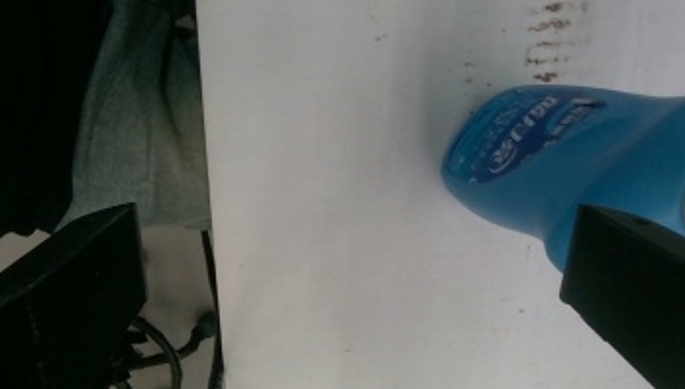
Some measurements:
What is the distance between the camera and pixel [59, 181]? A rough figure will do.
Answer:
Pixel [59, 181] sits about 14 inches away.
Let me know the depth of pixel [22, 22]. A rough figure will do.
Answer:
About 11 inches.
Work out how far pixel [71, 342] is from the camera's viewpoint. A rough figure will do.
Answer:
The camera is 3 inches from pixel [71, 342].
What's the z-distance of pixel [521, 28] from the camera? A rough figure will do.
Answer:
That's 12 inches.
I want to know how far pixel [250, 221] is from the camera. A rough figure will do.
Answer:
I'd say 12 inches.
Give me the direct distance from pixel [59, 181] to pixel [521, 28]. A rough figure will do.
Answer:
About 15 inches, straight-line.
Depth reading at pixel [485, 42]? A rough figure will do.
Answer:
Estimated at 12 inches.
What's the spatial distance between pixel [340, 276] and pixel [250, 221]? A rough figure will do.
Answer:
Straight line: 3 inches.
